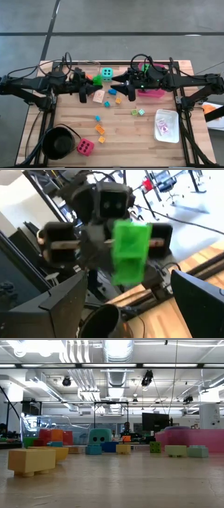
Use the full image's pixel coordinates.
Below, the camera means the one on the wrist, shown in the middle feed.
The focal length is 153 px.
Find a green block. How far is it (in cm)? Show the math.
Location: (129, 250)
Opposite edges: (126, 285), (133, 222)
Apparent size = sqrt((133 - 126)^2 + (285 - 222)^2) = 63 px
Actual size: about 6.7 cm
Distance from the camera = focal length * actual size / apparent size = 153 * 6.7 / 63 = 16.3 cm
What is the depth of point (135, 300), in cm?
70.8
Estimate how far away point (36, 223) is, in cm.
422.7
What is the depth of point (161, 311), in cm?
59.7
